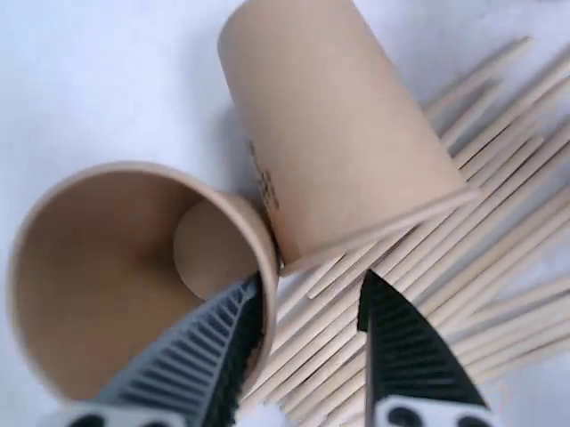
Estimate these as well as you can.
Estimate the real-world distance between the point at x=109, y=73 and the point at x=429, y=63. about 14.7 centimetres
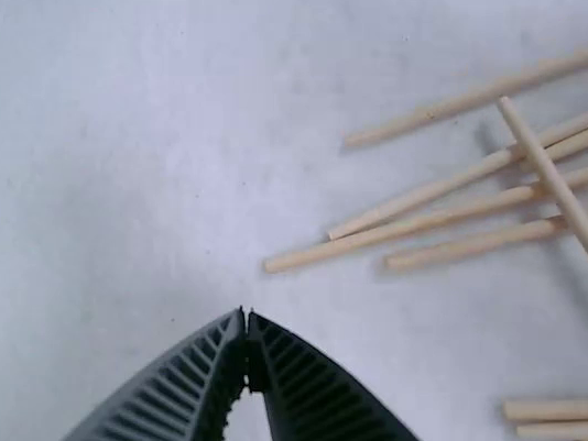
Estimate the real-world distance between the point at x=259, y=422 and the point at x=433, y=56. about 14.4 centimetres
